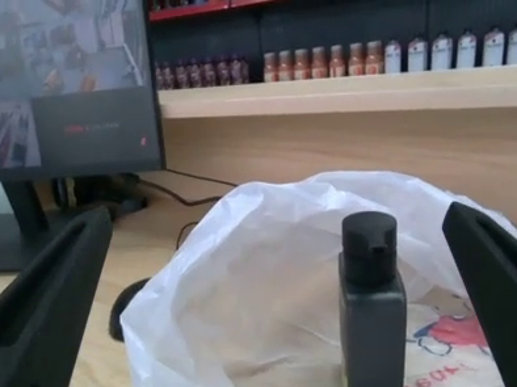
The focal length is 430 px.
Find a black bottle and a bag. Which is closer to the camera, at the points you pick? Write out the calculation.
Black bottle: pixel (372, 307), depth ≈ 24.8 cm
Bag: pixel (231, 316), depth ≈ 33.4 cm
Compare the depths: 24.8 < 33.4
Answer: black bottle
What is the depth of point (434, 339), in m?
0.357
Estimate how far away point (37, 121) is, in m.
0.549
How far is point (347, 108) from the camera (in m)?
0.439
